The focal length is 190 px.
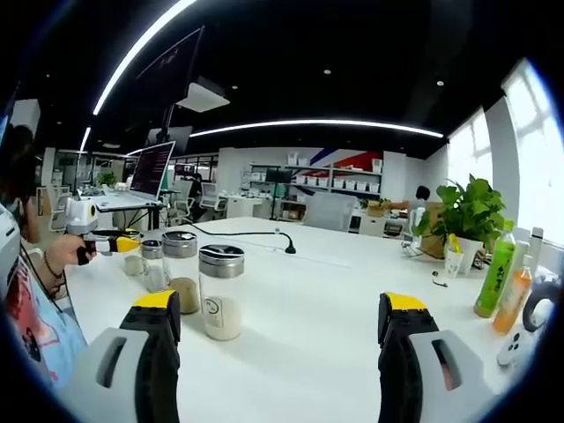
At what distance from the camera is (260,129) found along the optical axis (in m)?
4.698

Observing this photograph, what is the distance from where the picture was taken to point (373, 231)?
267.0cm

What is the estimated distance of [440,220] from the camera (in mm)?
514

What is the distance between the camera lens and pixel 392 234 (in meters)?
2.646

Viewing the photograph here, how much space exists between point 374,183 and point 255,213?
128.65 inches

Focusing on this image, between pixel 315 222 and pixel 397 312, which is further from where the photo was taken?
pixel 315 222

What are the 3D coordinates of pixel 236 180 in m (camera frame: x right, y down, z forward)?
(-1.316, -0.926, 5.413)

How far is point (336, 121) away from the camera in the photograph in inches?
128.14

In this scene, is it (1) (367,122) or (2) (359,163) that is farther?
(2) (359,163)

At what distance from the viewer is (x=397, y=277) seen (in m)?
0.430

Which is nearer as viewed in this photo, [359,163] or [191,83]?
[191,83]

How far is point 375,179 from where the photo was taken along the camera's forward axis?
457.4cm

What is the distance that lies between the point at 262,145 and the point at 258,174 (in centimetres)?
91.7

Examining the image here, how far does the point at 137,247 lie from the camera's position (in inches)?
10.93

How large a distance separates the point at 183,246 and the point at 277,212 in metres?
4.815

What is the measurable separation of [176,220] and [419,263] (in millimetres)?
2892

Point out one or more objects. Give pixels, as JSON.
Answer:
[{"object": "green bottle", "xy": [494, 270]}]

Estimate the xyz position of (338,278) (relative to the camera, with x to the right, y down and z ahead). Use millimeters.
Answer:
(145, 169, 425)
